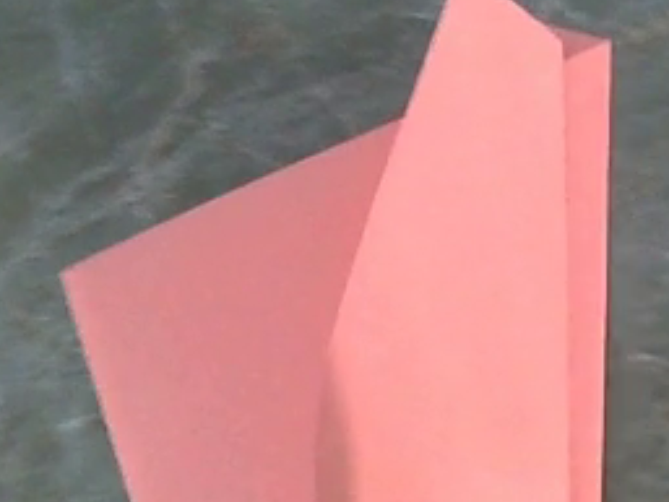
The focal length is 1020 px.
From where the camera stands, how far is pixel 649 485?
123mm

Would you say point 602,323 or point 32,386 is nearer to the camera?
point 602,323

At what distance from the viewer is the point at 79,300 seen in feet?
0.558

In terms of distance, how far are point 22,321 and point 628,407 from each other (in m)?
0.104

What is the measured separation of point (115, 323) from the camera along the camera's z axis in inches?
6.51

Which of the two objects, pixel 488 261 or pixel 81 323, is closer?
pixel 488 261

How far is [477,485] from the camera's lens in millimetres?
129

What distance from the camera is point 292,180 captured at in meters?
0.153

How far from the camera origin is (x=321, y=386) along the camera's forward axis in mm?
142

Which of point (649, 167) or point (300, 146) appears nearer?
point (649, 167)

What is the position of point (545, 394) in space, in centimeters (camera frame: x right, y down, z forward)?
(2.7, 1.8, 12.9)

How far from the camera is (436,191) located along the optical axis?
0.454 feet

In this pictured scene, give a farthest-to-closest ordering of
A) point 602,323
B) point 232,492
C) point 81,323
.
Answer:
1. point 81,323
2. point 232,492
3. point 602,323

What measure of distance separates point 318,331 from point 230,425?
2.1cm

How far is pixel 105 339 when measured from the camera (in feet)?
0.544

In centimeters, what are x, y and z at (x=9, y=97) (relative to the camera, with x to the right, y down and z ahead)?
(-5.7, -2.7, 18.3)

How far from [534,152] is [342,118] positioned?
0.100ft

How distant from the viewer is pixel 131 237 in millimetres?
167

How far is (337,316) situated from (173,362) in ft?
0.102

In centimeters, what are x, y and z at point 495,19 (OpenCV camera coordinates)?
(2.2, -3.1, 14.2)

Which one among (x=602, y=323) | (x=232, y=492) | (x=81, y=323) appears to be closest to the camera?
(x=602, y=323)

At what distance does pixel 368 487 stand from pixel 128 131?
0.074 meters

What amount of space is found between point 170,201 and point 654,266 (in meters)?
0.076
